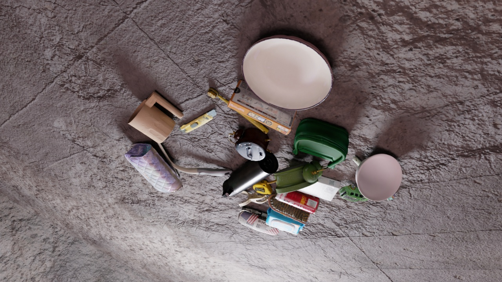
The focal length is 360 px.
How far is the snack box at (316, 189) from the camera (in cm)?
106.3
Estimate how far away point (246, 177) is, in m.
1.056
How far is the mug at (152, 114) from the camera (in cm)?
100.3
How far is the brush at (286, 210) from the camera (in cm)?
118.3
